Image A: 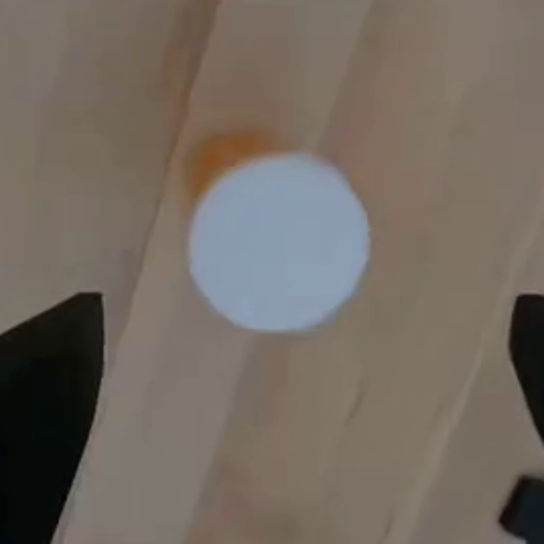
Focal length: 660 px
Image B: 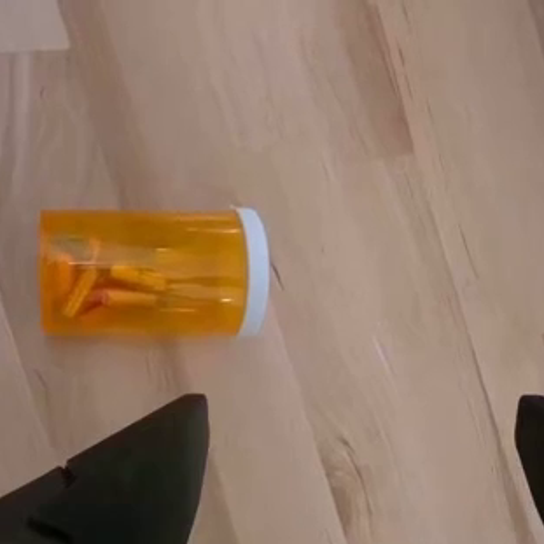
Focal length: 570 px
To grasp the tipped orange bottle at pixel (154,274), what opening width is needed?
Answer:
The true width of the tipped orange bottle at pixel (154,274) is 4.0 cm.
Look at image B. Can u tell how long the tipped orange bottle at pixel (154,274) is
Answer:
In real life, the tipped orange bottle at pixel (154,274) is about 7.0 cm long.
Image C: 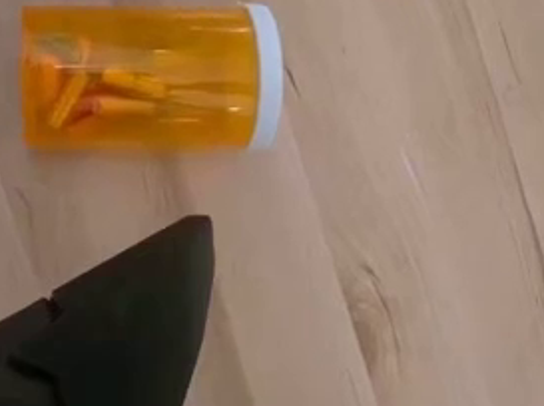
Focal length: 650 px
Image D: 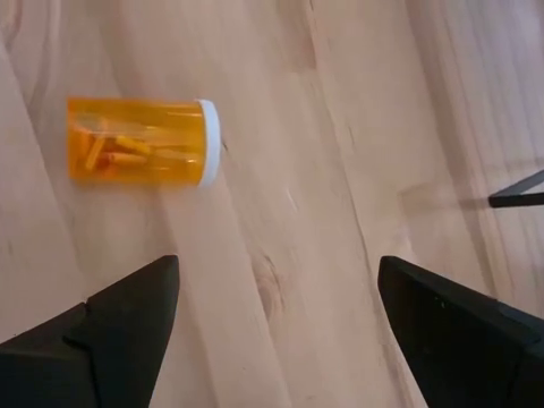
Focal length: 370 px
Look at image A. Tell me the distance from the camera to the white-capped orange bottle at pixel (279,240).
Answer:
The camera sees the white-capped orange bottle at pixel (279,240) at a depth of 16.5 cm.
